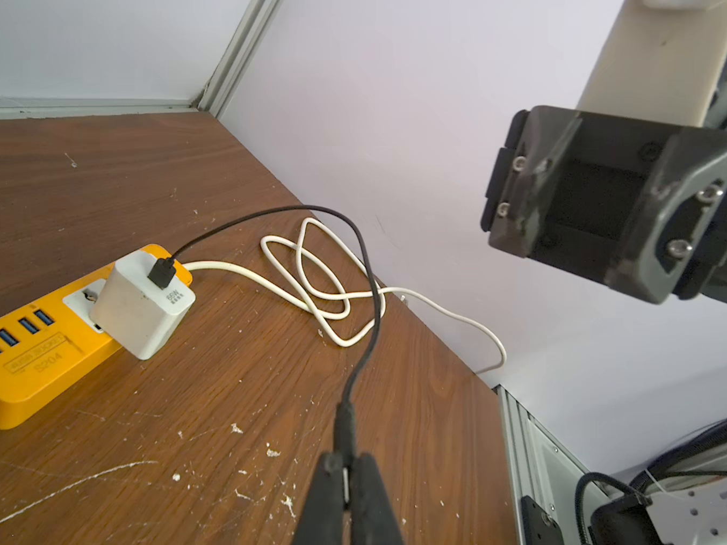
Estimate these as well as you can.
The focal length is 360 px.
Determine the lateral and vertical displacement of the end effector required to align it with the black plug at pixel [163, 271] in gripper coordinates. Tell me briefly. It's 0.115 m to the left and 0.027 m down.
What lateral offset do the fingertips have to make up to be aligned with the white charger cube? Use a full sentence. Centering the tool tip on the white charger cube calls for a sideways translation of 0.132 m to the left.
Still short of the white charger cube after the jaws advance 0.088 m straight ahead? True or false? true
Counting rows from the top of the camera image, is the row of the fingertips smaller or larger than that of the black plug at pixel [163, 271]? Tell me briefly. The row number is larger for the fingertips.
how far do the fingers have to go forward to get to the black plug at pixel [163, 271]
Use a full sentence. Projected onto the approach axis, the distance from the fingertips to the black plug at pixel [163, 271] comes to 0.143 m.
